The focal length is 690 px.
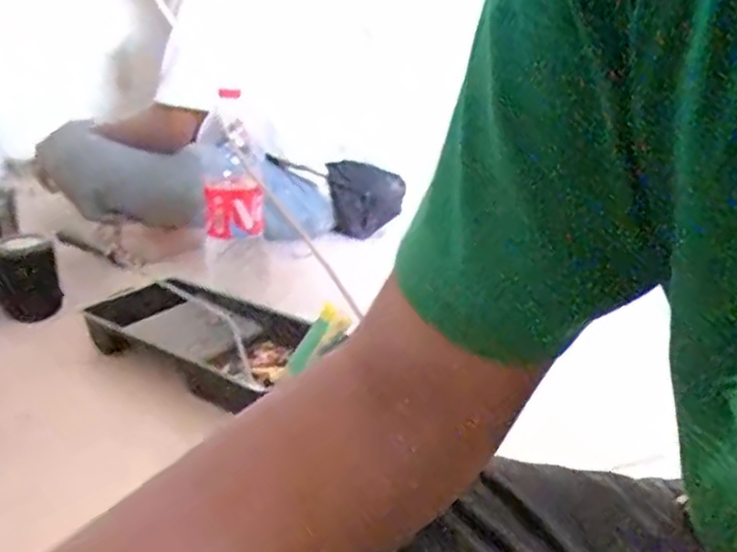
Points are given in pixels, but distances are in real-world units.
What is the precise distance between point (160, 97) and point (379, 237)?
0.483m

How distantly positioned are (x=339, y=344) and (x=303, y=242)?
0.500 m

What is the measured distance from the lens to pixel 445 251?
0.285m

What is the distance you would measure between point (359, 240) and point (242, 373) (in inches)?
22.37

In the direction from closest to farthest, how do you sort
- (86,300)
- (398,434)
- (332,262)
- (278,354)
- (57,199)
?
(398,434) → (278,354) → (86,300) → (332,262) → (57,199)

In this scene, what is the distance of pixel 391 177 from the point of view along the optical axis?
55.58 inches

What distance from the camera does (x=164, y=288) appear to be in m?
1.013

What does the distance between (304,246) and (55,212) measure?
749 millimetres

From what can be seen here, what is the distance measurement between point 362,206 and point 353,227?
0.046 meters

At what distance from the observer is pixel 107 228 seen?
4.020 feet

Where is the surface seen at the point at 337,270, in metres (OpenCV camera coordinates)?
(-0.059, -0.010, 1.321)

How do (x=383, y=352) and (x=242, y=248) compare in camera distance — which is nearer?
(x=383, y=352)

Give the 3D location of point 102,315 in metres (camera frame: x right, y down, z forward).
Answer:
(-0.339, 0.051, 0.904)

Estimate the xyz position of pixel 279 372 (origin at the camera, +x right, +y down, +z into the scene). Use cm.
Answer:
(-10.7, 11.6, 84.4)

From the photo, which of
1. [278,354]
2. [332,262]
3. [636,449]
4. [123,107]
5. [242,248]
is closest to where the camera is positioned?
[636,449]

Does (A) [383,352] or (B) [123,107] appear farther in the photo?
(B) [123,107]

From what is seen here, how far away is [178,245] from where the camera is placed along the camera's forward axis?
1.243 m

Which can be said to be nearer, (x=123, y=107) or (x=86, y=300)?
(x=86, y=300)

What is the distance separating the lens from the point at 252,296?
1.162 meters

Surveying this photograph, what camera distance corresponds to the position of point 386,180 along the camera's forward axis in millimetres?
1409

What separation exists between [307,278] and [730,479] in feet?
3.485

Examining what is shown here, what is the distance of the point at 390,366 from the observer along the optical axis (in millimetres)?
320

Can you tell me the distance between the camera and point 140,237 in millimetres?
1195
